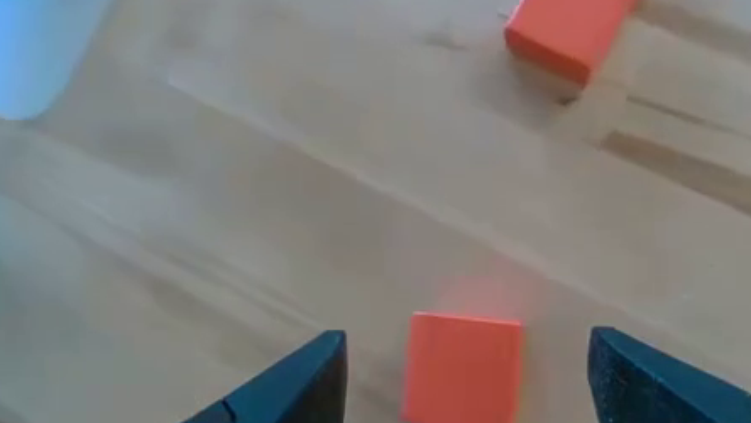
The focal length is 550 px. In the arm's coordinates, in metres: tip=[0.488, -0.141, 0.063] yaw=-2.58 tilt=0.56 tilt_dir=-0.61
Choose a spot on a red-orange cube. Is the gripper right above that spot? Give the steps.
Red-orange cube: pixel (464, 373)
Spot straight below the gripper: (494, 347)
Gap right in the image ≈ -0.008 m
Gap up in the image ≈ -0.007 m
Image right, in the arm's axes = (cos(yaw), sin(yaw)) = (cos(-2.58), sin(-2.58)) = (-0.846, -0.533)
Image up, in the arm's axes = (-sin(yaw), cos(yaw)) = (0.533, -0.846)
Move = gap right * image right + gap up * image up = -0.008 * (-0.846, -0.533) + (-0.007) * (0.533, -0.846) = (0.003, 0.010) m
Goal = tip + move = (0.488, -0.141) + (0.003, 0.010) = (0.491, -0.131) m
Length of the move = sqrt(0.003^2 + 0.010^2) = 0.010 m
Lined up (within 0.02 m)? 0.010 < 0.02, so yes
